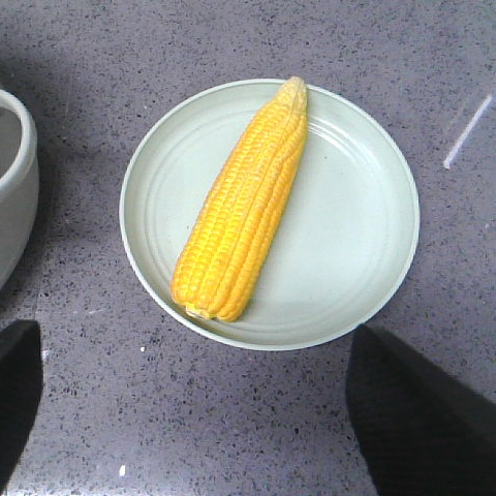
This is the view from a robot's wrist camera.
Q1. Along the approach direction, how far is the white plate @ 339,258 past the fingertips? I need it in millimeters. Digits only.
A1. 214

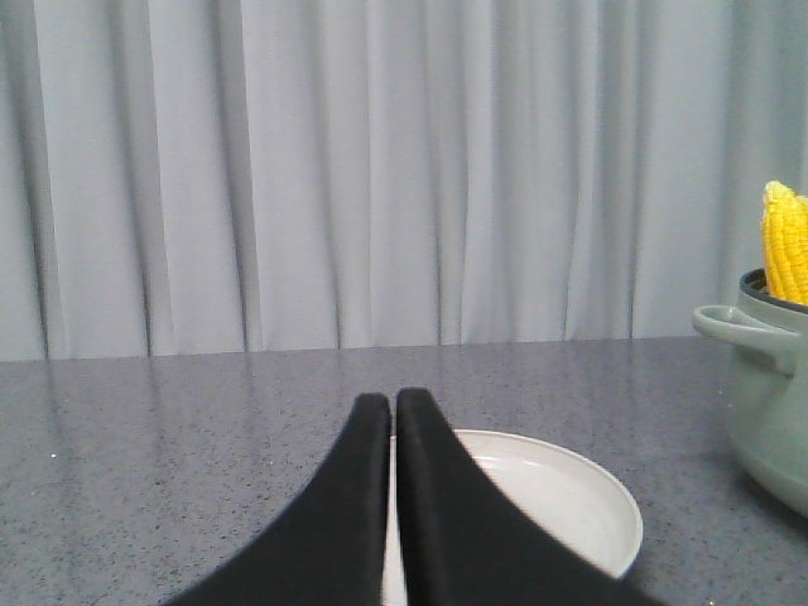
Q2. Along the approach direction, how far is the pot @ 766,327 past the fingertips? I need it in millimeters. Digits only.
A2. 231

